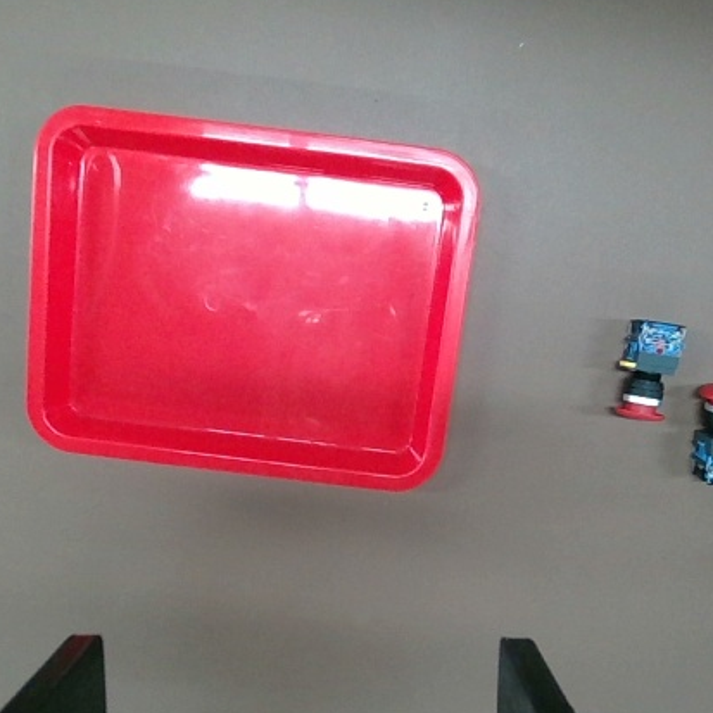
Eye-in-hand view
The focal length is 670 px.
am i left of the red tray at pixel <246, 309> no
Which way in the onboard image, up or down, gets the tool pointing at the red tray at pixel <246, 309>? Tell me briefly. I'd say up.
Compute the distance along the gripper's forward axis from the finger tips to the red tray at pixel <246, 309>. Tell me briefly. About 0.385 m along the axis.
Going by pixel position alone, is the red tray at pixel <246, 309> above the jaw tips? Yes.
